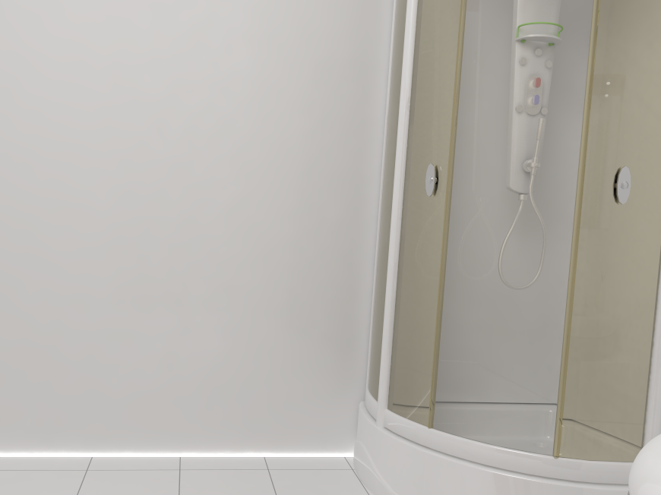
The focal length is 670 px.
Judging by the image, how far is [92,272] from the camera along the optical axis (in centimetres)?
253

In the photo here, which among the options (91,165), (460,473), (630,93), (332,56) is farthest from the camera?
(332,56)

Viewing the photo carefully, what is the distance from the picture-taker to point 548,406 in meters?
2.90

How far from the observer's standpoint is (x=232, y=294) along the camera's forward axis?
2.65 metres

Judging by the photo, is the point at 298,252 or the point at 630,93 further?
the point at 298,252

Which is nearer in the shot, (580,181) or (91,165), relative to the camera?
(580,181)

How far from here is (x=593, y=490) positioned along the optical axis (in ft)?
6.48

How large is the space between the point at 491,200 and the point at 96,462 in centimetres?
188

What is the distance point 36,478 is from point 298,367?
3.40 feet

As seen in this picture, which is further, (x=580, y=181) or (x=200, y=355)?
(x=200, y=355)

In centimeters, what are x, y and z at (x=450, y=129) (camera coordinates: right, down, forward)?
(39, -38, 219)

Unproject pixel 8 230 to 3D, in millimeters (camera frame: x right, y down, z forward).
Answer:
(-1190, -63, 2463)

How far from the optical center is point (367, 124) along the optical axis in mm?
2727

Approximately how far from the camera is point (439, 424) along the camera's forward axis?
9.06 feet

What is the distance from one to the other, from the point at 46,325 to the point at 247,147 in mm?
1018

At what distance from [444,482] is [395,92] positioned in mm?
1386

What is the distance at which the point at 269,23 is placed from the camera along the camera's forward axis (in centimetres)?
263

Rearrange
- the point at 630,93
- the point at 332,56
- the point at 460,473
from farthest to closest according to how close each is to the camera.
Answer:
the point at 332,56 → the point at 460,473 → the point at 630,93

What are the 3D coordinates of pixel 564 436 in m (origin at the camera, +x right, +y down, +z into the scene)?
(0.70, 0.56, 2.01)

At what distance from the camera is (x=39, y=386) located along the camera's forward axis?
251 cm

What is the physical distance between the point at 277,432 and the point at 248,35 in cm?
158

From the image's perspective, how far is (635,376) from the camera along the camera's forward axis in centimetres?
200

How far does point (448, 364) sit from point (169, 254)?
123 centimetres
